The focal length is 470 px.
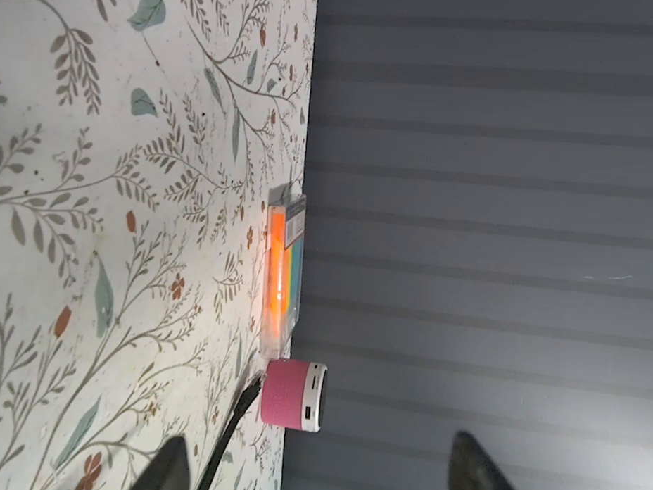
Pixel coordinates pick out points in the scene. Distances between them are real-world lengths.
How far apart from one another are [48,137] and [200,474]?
0.833ft

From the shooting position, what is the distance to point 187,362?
28.8 cm

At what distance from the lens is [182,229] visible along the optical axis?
0.257 m

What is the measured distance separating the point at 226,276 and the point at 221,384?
0.076m

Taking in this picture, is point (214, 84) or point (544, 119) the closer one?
point (214, 84)

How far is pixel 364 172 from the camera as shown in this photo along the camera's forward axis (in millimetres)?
614

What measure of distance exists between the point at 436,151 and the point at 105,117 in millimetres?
482

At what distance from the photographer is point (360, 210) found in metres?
0.621

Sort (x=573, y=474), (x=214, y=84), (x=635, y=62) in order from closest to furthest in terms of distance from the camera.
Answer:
(x=214, y=84) < (x=635, y=62) < (x=573, y=474)

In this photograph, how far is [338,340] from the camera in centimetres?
65.0

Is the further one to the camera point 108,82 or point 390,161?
point 390,161

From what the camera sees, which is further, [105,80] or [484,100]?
[484,100]

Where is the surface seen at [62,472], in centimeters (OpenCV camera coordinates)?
(-9.8, 7.7, 18.2)

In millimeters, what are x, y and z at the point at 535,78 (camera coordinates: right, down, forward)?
(256, -192, 568)

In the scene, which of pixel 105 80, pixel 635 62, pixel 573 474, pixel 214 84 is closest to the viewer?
pixel 105 80

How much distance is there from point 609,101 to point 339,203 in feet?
1.138

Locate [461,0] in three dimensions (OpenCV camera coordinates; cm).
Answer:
(16.8, -28.7, 56.8)

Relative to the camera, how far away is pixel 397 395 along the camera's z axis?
0.648 meters

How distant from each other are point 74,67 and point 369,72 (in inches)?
19.15

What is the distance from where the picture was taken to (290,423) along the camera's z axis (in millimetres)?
486

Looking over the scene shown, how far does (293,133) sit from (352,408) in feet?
1.171

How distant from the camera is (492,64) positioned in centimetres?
57.3

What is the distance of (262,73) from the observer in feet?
1.210
